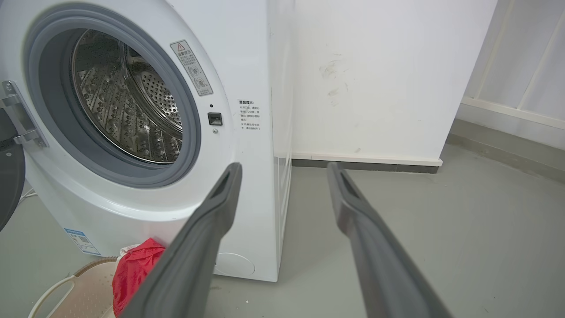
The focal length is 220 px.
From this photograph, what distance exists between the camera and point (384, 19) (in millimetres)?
724

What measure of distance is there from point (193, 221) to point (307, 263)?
66.7 centimetres

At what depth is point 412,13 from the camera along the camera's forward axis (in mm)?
700

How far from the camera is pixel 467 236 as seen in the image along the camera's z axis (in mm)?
712

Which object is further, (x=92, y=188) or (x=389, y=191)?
(x=389, y=191)

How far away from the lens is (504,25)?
1028 millimetres

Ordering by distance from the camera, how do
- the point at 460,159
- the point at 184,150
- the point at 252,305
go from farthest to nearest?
the point at 460,159, the point at 252,305, the point at 184,150

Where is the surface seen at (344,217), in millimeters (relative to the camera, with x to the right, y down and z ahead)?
(26, 25, 89)

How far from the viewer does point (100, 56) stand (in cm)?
54.7

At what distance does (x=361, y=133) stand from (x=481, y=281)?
2.062ft

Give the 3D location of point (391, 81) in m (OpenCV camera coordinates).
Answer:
(0.423, -0.289, 0.824)

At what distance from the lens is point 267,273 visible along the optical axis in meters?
0.569

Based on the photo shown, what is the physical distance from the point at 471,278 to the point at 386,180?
0.463 m

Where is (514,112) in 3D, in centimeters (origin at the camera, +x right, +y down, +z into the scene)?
(130.8, -24.6, 115.1)

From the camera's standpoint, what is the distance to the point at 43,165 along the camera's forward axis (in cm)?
46.9

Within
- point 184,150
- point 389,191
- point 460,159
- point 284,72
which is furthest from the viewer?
point 460,159

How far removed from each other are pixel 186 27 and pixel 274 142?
21.1 centimetres

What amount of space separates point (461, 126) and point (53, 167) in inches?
72.91

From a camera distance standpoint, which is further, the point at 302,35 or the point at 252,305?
the point at 302,35

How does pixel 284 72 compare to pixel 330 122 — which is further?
pixel 330 122

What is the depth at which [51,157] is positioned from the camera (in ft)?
1.545

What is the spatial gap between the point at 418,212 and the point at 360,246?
90.6 cm

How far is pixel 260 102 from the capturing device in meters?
0.323
